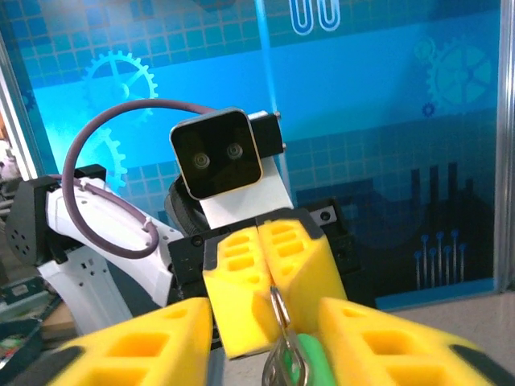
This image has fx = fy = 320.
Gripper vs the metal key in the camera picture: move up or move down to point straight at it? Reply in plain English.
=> Go down.
